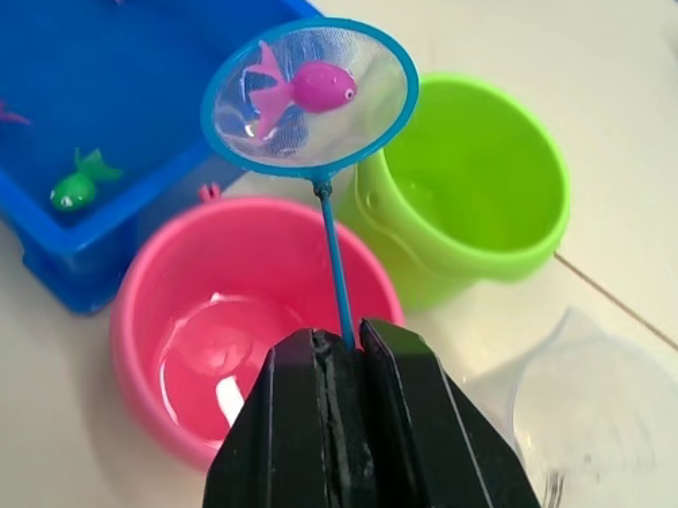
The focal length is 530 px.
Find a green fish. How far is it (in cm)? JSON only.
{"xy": [74, 191], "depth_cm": 25.3}
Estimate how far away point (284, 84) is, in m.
0.18
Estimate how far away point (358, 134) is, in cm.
17.3
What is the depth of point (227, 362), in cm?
24.6
